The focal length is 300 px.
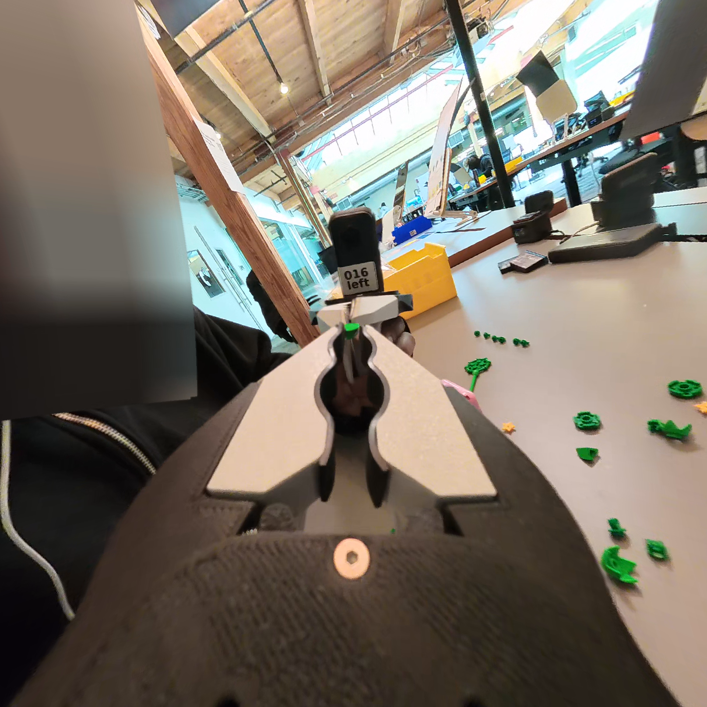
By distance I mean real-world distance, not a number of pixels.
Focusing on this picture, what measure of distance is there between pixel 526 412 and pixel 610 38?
7.049 meters

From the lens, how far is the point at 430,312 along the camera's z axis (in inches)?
23.51

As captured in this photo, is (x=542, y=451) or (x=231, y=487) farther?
(x=542, y=451)

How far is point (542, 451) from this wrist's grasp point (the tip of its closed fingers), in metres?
0.177

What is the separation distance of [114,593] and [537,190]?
5.777 meters

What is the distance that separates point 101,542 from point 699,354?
447mm

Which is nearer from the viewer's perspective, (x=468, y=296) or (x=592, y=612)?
(x=592, y=612)

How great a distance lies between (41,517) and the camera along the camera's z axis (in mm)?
182

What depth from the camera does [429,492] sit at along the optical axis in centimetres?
6.4

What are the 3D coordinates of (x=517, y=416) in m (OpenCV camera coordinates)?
(0.142, 0.055, 0.258)

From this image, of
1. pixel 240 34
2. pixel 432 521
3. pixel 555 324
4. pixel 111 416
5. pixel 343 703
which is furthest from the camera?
pixel 240 34

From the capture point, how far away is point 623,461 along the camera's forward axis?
186mm

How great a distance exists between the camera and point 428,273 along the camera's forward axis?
1.906 feet

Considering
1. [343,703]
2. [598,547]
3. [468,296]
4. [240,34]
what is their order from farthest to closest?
[240,34]
[468,296]
[598,547]
[343,703]

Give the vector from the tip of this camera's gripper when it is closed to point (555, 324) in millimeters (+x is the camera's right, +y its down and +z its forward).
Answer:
(241, -20, 201)

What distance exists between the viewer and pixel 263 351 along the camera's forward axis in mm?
462

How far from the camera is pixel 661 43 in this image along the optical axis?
30.8 cm

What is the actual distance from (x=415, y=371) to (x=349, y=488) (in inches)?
8.66

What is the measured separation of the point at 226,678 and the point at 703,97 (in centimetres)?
49.0

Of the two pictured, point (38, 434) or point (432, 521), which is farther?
point (38, 434)

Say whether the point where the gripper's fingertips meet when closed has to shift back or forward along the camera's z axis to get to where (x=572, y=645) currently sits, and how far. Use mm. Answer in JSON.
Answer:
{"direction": "back", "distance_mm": 112}

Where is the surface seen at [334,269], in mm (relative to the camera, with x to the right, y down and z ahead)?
(-273, -1229, 4352)

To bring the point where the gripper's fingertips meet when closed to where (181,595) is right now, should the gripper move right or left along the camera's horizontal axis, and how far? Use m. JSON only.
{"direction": "left", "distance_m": 0.026}

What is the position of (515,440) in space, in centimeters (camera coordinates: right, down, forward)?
(13.0, 7.0, 23.8)

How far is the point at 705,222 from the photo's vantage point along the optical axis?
1.279 feet

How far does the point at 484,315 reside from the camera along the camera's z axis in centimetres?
46.5

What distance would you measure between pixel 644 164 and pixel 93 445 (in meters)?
0.800
